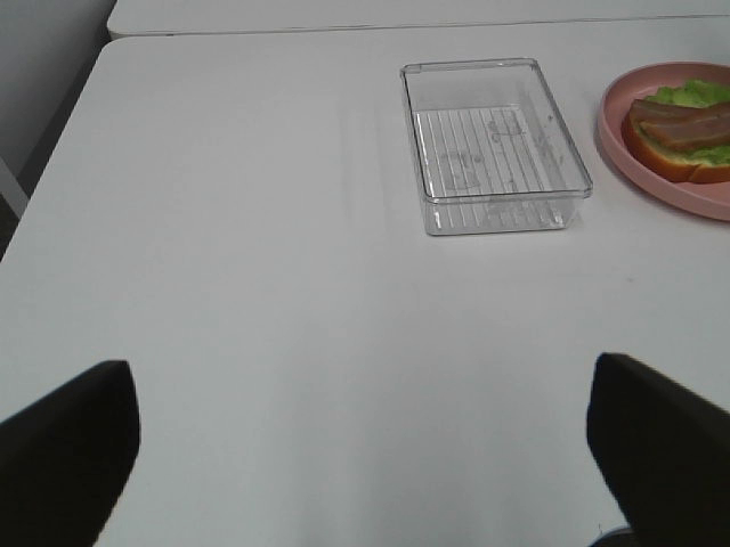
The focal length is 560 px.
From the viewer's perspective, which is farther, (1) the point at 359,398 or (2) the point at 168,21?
(2) the point at 168,21

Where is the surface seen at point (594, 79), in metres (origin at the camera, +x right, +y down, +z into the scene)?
(0.253, -0.185, 0.619)

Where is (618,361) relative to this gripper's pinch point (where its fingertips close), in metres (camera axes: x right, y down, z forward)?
(0.051, -0.009, -0.009)

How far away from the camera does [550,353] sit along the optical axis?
0.404 metres

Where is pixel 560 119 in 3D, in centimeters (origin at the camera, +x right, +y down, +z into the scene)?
(17.4, -11.5, 49.9)

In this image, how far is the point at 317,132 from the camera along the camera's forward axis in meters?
0.569

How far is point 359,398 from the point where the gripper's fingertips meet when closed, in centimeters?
27.2

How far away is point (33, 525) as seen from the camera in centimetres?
8.5

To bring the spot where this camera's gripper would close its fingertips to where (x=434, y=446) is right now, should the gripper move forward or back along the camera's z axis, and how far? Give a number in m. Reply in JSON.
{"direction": "forward", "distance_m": 0.241}

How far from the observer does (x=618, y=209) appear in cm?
49.5

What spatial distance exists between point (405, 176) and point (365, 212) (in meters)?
0.060

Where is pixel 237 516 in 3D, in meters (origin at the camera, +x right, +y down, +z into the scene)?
(-0.074, 0.159, 0.336)

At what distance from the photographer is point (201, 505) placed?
341 millimetres

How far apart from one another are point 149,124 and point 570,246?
0.426 meters

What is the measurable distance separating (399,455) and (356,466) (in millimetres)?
28

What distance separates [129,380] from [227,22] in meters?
0.680

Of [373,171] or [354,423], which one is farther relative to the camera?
[373,171]

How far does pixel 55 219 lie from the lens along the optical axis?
49.6 centimetres

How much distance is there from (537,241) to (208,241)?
0.910 feet

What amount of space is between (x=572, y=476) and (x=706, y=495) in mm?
293

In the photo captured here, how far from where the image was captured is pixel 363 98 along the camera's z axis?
60.4cm

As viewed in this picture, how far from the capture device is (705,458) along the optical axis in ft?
0.280

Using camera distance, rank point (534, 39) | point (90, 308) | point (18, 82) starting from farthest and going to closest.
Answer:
point (534, 39) > point (18, 82) > point (90, 308)

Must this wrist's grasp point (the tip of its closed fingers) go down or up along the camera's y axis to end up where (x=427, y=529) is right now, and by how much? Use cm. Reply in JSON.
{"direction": "down", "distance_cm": 13.2}

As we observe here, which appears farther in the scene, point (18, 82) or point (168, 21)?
point (168, 21)

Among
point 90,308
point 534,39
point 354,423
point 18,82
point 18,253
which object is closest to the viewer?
point 354,423

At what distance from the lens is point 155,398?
386 millimetres
